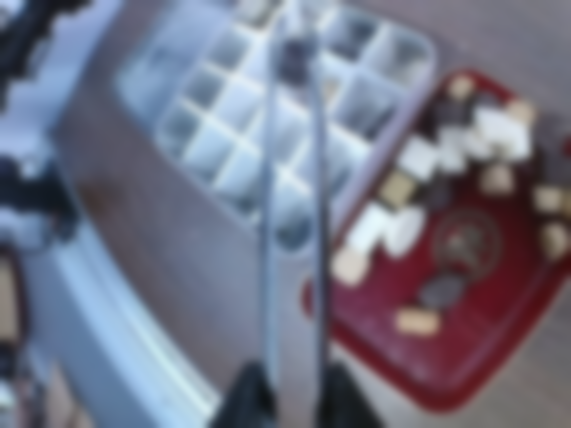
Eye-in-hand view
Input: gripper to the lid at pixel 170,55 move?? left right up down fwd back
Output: Left 16.0 centimetres; up 13.9 centimetres; forward 33.1 centimetres
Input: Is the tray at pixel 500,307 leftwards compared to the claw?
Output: No
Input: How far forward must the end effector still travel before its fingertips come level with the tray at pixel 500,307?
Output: Roughly 7.6 centimetres
